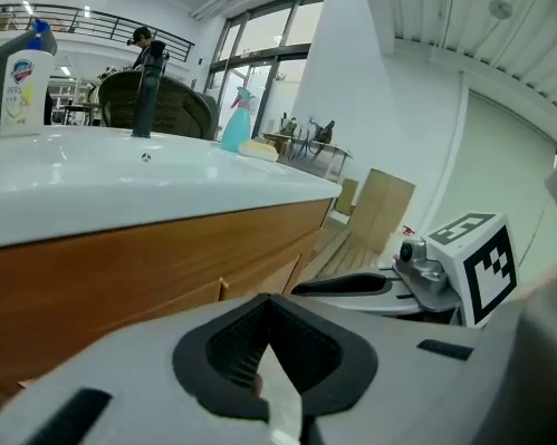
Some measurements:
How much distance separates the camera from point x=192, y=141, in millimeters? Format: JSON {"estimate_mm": 386}
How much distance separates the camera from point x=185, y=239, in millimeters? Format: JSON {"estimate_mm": 106}
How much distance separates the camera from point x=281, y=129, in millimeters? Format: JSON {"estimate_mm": 1934}
